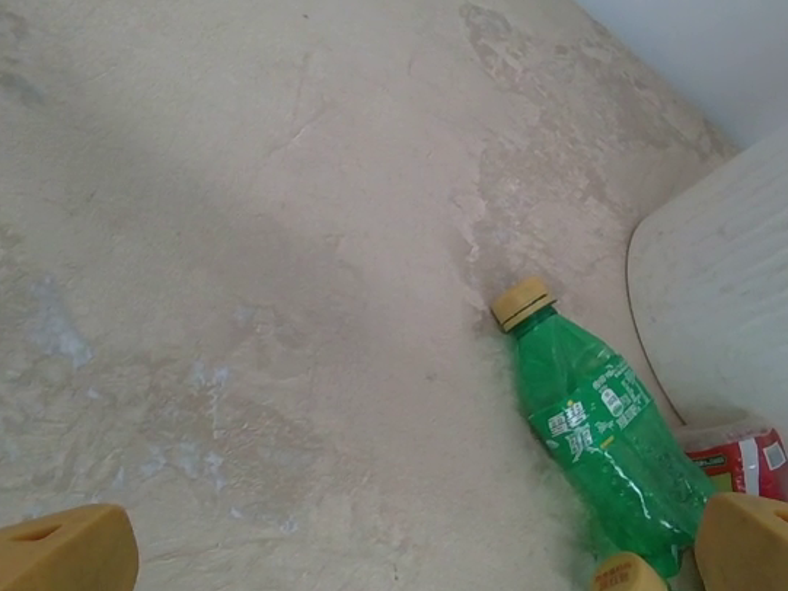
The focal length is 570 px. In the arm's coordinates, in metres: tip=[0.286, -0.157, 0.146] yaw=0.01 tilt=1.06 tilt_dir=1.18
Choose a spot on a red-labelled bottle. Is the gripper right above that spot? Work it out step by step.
Red-labelled bottle: at (740, 456)
Where the gripper would land: (187, 568)
Error right in the image ≈ 0.261 m
Error up in the image ≈ 0.061 m
Image right, in the arm's axes = (cos(yaw), sin(yaw)) = (cos(0.01), sin(0.01)) = (1.000, 0.010)
Image up, in the arm's axes = (-sin(yaw), cos(yaw)) = (-0.010, 1.000)
Move = error right × image right + error up × image up = 0.261 × (1.000, 0.010) + 0.061 × (-0.010, 1.000) = (0.260, 0.064) m
Target = tip + move = (0.286, -0.157) + (0.260, 0.064) = (0.546, -0.093) m
Length of the move = √(0.260² + 0.064²) = 0.268 m
Lined up (within 0.02 m)? 0.268 ≥ 0.02, so no
